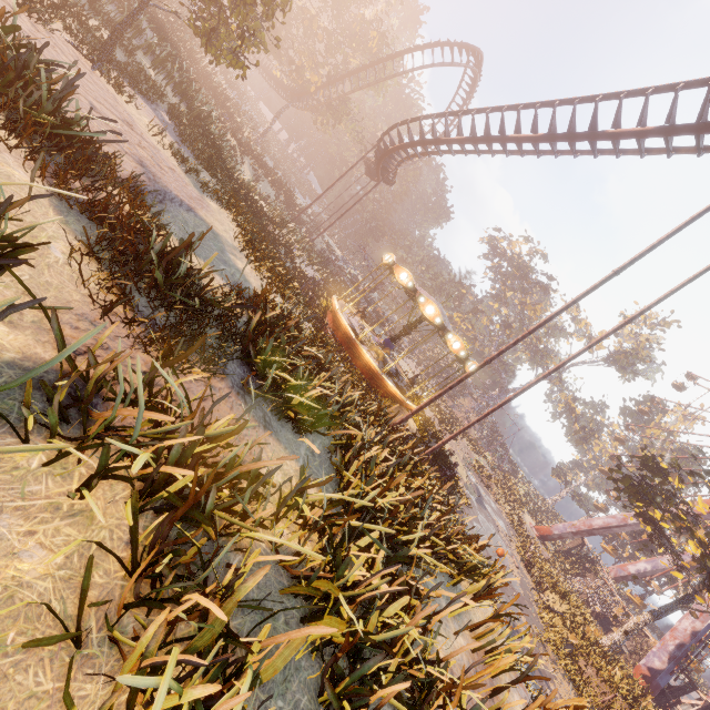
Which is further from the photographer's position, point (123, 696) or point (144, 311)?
point (144, 311)

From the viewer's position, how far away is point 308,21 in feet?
120

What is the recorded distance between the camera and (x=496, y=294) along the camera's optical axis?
202 ft

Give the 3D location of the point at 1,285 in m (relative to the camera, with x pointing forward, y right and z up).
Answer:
(3.48, -3.46, 0.68)

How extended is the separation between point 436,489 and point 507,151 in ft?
58.4

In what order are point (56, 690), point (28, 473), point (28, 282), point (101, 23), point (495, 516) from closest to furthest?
point (56, 690) → point (28, 473) → point (28, 282) → point (101, 23) → point (495, 516)

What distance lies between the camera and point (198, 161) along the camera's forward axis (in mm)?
13109

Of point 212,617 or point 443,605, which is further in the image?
point 443,605

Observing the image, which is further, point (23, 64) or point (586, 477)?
point (586, 477)

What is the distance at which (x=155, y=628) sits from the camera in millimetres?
2295

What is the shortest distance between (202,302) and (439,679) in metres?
6.79

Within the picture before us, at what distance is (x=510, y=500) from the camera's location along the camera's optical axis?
36.8 metres

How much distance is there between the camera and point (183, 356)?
3.73m

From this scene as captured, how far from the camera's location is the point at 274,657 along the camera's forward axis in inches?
109

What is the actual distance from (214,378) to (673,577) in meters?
61.3

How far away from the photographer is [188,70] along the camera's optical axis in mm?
23531

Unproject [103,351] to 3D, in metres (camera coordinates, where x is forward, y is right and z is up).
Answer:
(4.01, -2.84, 0.04)

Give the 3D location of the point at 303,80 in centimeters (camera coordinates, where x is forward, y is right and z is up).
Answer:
(3791, -551, 2932)

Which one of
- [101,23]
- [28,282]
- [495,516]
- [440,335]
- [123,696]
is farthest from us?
[495,516]

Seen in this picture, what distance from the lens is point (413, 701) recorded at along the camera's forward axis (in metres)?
4.43

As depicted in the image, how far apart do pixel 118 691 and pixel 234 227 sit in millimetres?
11849

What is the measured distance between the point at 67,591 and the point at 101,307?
293 centimetres

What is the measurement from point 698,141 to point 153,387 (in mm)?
17800
